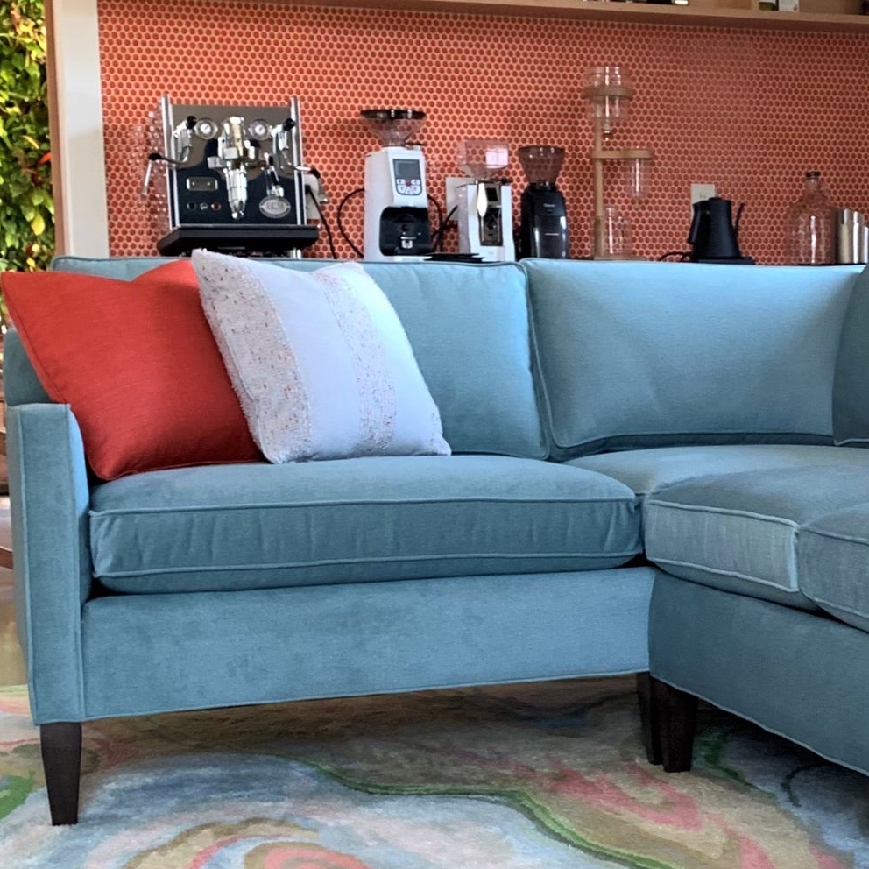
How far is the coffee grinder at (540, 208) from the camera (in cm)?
487.1
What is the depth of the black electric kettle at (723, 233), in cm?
495.7
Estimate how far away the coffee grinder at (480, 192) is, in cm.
490.6
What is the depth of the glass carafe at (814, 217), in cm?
551.6
